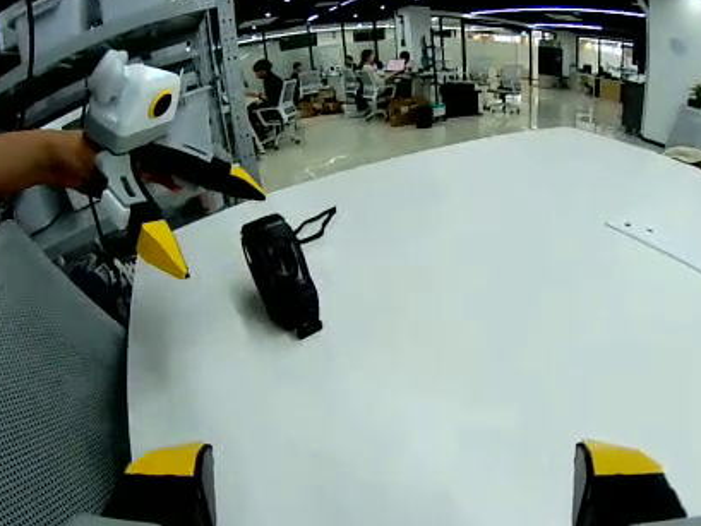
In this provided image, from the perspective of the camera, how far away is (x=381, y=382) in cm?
25.0

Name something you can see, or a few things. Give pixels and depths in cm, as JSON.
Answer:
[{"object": "tape measure", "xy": [283, 271], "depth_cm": 29.2}]

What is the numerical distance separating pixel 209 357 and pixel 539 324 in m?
0.286

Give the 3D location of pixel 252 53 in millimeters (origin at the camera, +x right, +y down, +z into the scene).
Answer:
(-1821, -3662, 5478)

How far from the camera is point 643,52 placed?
3.434 metres

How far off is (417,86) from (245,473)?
17.223 ft

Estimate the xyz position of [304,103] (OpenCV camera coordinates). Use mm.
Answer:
(-849, -2720, 5768)

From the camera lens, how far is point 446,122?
14.931ft

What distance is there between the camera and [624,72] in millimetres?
4016

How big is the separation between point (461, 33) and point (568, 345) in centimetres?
648.7

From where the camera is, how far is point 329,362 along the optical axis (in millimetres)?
274

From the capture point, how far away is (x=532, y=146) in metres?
0.742

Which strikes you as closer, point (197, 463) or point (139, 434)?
point (197, 463)

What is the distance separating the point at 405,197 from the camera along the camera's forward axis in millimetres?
536

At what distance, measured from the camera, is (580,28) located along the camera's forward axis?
4467mm

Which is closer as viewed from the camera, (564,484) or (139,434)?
(564,484)

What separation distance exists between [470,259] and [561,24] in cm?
704.3

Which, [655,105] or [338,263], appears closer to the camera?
[338,263]
